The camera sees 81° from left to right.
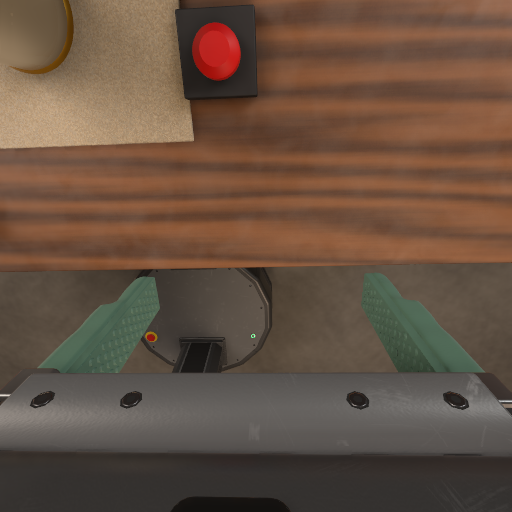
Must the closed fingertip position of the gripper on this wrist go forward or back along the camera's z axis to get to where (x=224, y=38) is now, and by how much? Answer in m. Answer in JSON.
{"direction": "forward", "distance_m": 0.149}

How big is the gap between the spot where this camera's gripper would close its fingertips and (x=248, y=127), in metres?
0.281

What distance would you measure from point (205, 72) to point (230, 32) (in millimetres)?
46

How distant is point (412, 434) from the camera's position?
0.057 metres

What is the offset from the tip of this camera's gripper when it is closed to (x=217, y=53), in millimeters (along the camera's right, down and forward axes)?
(-42, -233, 154)

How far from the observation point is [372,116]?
36.7 cm

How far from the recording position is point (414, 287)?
1332 millimetres

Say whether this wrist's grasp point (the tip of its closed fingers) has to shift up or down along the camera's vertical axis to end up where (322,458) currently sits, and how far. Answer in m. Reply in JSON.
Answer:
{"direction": "down", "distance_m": 0.017}

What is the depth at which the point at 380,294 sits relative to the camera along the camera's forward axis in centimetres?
13.5

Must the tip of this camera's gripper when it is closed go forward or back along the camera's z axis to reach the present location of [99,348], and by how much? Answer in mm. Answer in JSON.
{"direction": "back", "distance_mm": 54}

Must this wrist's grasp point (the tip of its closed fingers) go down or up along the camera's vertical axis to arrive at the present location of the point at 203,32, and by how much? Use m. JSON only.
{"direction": "up", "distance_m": 0.252}

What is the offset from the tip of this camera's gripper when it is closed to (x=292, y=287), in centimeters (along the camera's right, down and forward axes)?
(16.4, 12.4, 119.2)

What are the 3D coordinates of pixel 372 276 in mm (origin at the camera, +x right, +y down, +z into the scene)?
(59, 10, 152)

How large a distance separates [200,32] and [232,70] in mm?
47

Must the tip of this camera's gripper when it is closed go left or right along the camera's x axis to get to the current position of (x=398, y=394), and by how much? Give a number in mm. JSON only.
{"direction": "right", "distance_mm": 30}

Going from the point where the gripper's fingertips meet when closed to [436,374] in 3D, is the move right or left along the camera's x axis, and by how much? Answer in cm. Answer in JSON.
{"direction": "right", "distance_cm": 4.2}

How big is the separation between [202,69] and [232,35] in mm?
46

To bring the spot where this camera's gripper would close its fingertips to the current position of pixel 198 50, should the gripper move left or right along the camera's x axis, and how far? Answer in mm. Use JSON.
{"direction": "left", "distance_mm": 62}

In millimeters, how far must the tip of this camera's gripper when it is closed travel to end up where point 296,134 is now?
281

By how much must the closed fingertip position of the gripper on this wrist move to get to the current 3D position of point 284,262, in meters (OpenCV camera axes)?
(0.041, -0.009, 0.281)
